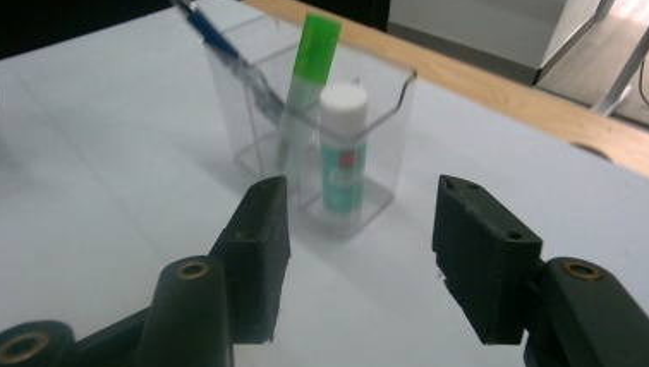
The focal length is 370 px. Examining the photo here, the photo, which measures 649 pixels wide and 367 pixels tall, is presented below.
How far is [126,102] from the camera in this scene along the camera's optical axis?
37.4cm

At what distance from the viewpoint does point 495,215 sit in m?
0.080

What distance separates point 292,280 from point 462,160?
16.9 cm

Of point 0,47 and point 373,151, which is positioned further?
point 0,47

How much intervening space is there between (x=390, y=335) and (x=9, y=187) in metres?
0.306

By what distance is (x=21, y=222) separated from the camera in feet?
0.872

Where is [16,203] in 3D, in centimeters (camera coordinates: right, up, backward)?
(-23.1, -1.5, -27.8)

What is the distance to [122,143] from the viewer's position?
0.327m

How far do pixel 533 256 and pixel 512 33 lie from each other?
1.709 meters

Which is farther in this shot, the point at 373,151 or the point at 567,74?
the point at 567,74

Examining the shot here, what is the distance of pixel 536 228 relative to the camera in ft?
0.820

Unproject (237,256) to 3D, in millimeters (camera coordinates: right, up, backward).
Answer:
(-17, -14, -74)

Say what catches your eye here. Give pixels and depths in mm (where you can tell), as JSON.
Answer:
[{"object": "glue stick", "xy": [344, 151], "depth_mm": 193}, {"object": "clear holder", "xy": [395, 108]}]

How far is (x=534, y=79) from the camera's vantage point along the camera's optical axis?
1514 millimetres

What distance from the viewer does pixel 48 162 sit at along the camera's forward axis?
1.021 feet

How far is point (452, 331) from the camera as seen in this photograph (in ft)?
0.664

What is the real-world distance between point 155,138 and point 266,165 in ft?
0.422

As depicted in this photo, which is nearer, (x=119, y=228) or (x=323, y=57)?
(x=323, y=57)
